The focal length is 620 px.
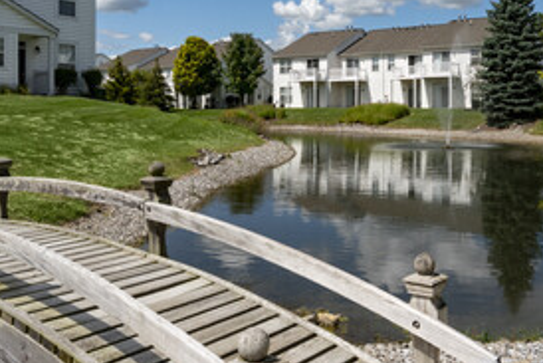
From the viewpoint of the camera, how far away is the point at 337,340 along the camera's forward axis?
5457 mm

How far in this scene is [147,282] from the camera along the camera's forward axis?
6.24 metres

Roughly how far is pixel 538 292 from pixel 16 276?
691 cm

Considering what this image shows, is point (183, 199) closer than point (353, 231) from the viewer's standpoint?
No

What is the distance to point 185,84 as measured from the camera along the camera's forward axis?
5633 cm

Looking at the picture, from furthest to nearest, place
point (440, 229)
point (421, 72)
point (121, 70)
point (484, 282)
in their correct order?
point (421, 72), point (121, 70), point (440, 229), point (484, 282)

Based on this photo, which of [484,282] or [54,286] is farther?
[484,282]

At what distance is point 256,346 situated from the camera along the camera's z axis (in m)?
3.19

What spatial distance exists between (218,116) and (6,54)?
16081mm

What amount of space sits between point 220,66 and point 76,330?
183 feet

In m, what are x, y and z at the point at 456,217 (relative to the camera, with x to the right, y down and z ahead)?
(4.48, 0.84, 14.56)

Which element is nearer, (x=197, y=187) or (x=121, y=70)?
(x=197, y=187)

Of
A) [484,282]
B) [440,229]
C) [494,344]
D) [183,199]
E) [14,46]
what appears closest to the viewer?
[494,344]

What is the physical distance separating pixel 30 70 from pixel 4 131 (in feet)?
41.6

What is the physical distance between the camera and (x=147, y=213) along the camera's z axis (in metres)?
6.94

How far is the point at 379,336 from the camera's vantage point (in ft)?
25.5

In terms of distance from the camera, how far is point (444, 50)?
54.2 m

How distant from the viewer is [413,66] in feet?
184

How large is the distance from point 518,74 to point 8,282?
37.8 meters

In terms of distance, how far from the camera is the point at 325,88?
64.7m

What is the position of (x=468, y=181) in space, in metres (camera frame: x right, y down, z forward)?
(6.61, -0.01, 20.06)

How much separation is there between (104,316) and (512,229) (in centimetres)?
994

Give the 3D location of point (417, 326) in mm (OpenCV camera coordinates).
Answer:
(1107, 1068, 4673)
